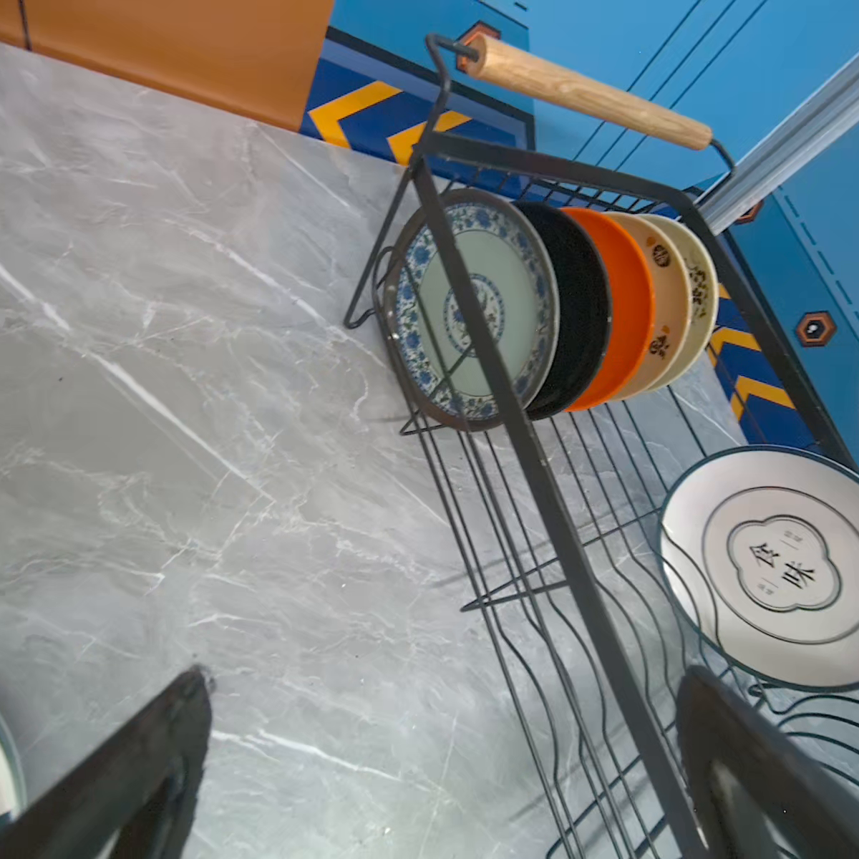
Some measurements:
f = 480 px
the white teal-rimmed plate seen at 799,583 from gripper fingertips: 40.2 cm
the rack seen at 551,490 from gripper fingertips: 12.6 cm
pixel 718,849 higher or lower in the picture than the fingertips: lower
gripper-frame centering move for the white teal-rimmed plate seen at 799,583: right: 28.1 cm; down: 18.7 cm
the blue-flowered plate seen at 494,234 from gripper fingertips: 27.0 cm
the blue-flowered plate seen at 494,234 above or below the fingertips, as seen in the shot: above
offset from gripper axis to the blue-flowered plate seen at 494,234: right: 3.5 cm; up: 5.0 cm
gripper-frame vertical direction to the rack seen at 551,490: down
